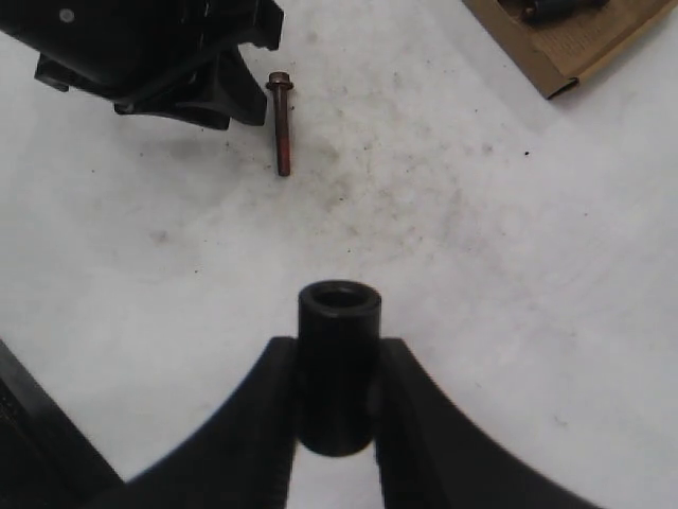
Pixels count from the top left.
The distance between the lens and the surface at (139,415) is 355 mm.
Of the surface at (117,37) and the surface at (34,105), the more distant from the viewpoint is the surface at (34,105).
Of the two, the surface at (254,157) and the surface at (134,52), the one nearest the camera is the surface at (134,52).
The depth at the surface at (32,171) is 367 mm.
The depth of the surface at (499,148) is 405 mm.
The direct distance between the surface at (134,52) and the surface at (254,157) works out to 145 mm.
